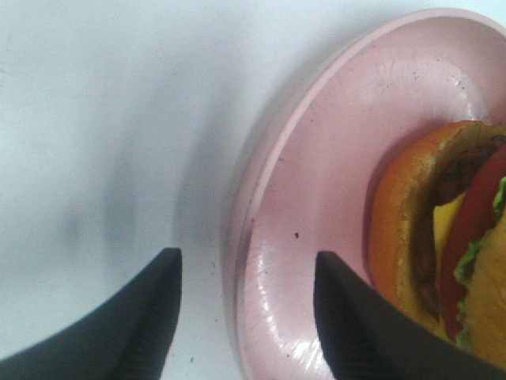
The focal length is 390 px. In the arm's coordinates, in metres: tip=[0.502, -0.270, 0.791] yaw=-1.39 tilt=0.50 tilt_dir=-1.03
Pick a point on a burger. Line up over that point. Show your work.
Burger: at (443, 237)
Spot straight below the gripper: (207, 238)
Gap right in the image: about 0.086 m
Gap up in the image: about -0.002 m
Image right, in the arm's axes = (cos(yaw), sin(yaw)) = (cos(-1.39), sin(-1.39)) = (0.180, -0.984)
Image up, in the arm's axes = (-sin(yaw), cos(yaw)) = (0.984, 0.180)
Move = gap right * image right + gap up * image up = 0.086 * (0.180, -0.984) + (-0.002) * (0.984, 0.180) = (0.014, -0.085) m
Target = tip + move = (0.502, -0.270) + (0.014, -0.085) = (0.516, -0.355) m
Distance to move = sqrt(0.014^2 + (-0.085)^2) = 0.086 m
Lined up already (within 0.02 m)? 0.086 >= 0.02, so no
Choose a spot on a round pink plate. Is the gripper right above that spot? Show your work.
Round pink plate: at (331, 118)
Spot straight below the gripper: (207, 238)
Gap right in the image: about 0.054 m
Gap up in the image: about 0.045 m
Image right, in the arm's axes = (cos(yaw), sin(yaw)) = (cos(-1.39), sin(-1.39)) = (0.180, -0.984)
Image up, in the arm's axes = (-sin(yaw), cos(yaw)) = (0.984, 0.180)
Move = gap right * image right + gap up * image up = 0.054 * (0.180, -0.984) + 0.045 * (0.984, 0.180) = (0.054, -0.045) m
Target = tip + move = (0.502, -0.270) + (0.054, -0.045) = (0.556, -0.315) m
Distance to move = sqrt(0.054^2 + (-0.045)^2) = 0.070 m
Lined up (within 0.02 m)? 0.070 >= 0.02, so no
